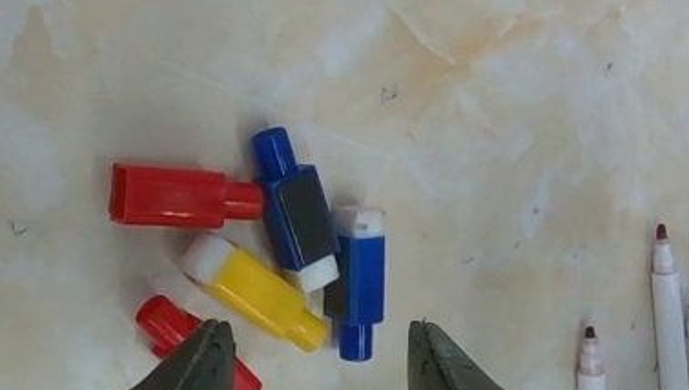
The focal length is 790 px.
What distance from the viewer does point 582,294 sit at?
0.860ft

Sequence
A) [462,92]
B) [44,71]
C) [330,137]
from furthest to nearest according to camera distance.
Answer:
1. [462,92]
2. [330,137]
3. [44,71]

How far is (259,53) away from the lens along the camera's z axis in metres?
0.19

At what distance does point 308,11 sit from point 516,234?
96 mm

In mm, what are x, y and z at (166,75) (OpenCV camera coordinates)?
(-41, -27, 182)

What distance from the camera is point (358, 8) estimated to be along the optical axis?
0.21m

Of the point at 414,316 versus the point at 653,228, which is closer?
the point at 414,316

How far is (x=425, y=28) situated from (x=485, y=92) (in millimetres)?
28

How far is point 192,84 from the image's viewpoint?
0.18m

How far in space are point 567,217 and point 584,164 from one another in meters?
0.02

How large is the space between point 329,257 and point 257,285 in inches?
0.83

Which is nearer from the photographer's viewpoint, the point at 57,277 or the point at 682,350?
the point at 57,277

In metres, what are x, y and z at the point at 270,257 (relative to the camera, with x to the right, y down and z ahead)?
(-0.019, 0.016, 0.199)

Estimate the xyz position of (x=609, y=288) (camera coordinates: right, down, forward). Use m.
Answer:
(0.090, 0.032, 0.269)

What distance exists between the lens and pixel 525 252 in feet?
0.81

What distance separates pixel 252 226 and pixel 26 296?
2.20 inches

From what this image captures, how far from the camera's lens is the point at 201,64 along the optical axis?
18.7 centimetres

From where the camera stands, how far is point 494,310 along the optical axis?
0.24 meters

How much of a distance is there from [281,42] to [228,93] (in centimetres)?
1.9

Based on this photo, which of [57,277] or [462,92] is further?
[462,92]

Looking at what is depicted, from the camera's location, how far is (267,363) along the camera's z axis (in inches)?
7.94

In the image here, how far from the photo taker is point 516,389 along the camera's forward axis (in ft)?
0.82

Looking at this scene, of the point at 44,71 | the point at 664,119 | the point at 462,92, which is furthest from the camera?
the point at 664,119
